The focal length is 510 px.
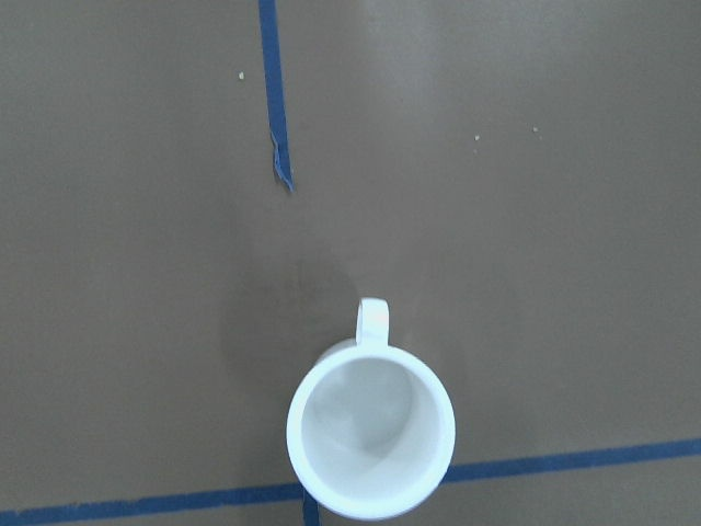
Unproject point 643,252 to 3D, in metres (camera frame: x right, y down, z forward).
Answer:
(0.176, -0.008, 0.306)

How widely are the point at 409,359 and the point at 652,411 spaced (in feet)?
0.571

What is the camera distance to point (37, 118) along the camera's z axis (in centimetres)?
29.1

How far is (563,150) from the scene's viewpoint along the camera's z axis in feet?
1.002

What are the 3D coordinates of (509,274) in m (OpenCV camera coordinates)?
(0.094, 0.005, 0.302)

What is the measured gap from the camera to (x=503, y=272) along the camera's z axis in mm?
302

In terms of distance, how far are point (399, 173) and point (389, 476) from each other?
166 mm

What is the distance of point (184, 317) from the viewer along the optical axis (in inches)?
11.52

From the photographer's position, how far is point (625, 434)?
11.89 inches

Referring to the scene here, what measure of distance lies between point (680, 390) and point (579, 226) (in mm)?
116

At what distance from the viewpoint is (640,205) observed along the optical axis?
1.006 ft

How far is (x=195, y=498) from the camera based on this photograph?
290 mm

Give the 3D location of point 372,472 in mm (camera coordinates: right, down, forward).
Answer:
(11, 105, 260)

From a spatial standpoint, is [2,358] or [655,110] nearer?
[2,358]

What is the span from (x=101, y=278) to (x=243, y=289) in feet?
0.265

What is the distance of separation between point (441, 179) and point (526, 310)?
0.093 m

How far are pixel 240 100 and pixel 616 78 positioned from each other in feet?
0.742

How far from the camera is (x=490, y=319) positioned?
301 millimetres

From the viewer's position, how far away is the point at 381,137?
0.986 ft
